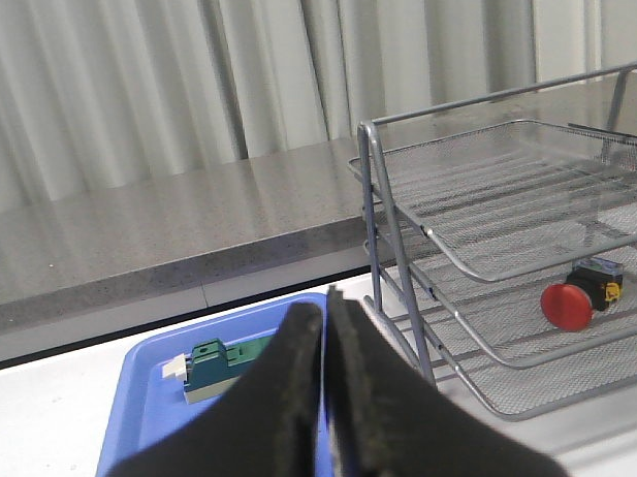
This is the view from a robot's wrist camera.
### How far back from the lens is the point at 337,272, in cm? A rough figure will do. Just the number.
78

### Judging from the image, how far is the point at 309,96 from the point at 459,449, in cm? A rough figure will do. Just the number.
125

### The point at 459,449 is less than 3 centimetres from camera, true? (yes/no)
no

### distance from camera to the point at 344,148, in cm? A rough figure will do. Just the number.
119

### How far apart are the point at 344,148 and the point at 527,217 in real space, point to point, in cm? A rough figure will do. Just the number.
74

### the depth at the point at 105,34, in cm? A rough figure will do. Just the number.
115

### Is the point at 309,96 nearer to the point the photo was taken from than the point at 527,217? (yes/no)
no

